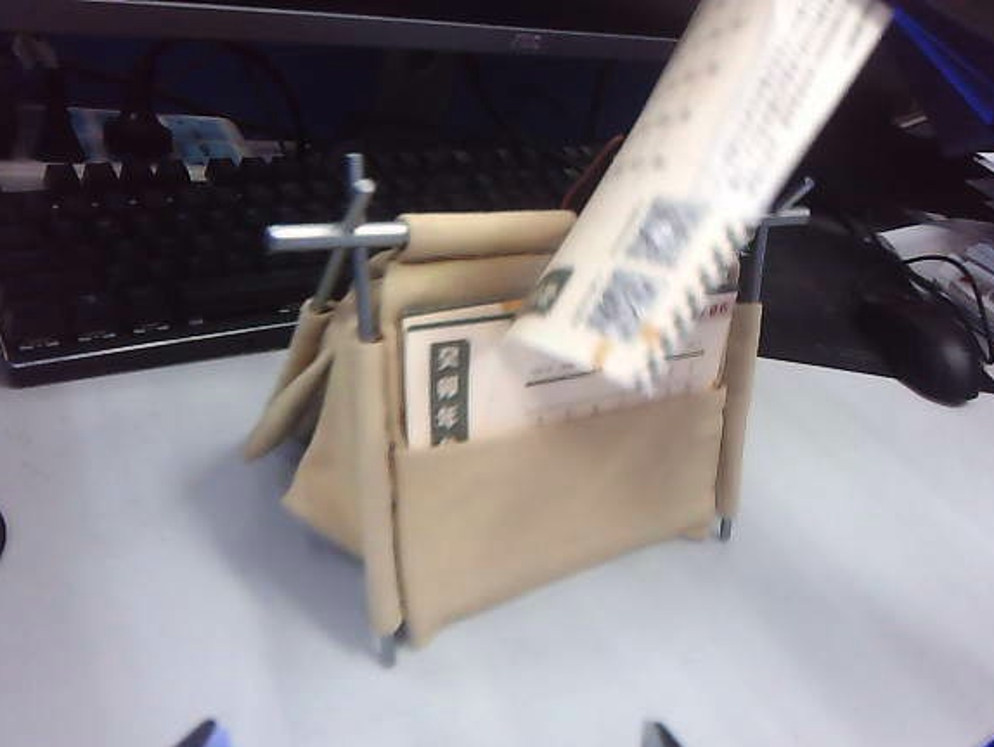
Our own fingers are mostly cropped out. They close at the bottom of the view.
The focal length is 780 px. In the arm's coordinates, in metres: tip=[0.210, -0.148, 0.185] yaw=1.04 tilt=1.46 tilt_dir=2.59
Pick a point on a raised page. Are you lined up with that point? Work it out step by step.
Raised page: pixel (719, 172)
Going straight down, the gripper lands: below the picture
Gap right in the picture ≈ 0.060 m
Gap up in the picture ≈ 0.158 m
Picture right, in the arm's axes = (cos(yaw), sin(yaw)) = (cos(1.04), sin(1.04)) = (0.506, 0.862)
Picture up, in the arm's axes = (-sin(yaw), cos(yaw)) = (-0.862, 0.506)
Move = gap right × picture right + gap up × picture up = 0.060 × (0.506, 0.862) + 0.158 × (-0.862, 0.506) = (-0.106, 0.132) m
Goal = tip + move = (0.210, -0.148) + (-0.106, 0.132) = (0.104, -0.016) m
Distance to move = √((-0.106)² + 0.132²) = 0.169 m
Lined up (within 0.02 m)? 0.169 ≥ 0.02, so no
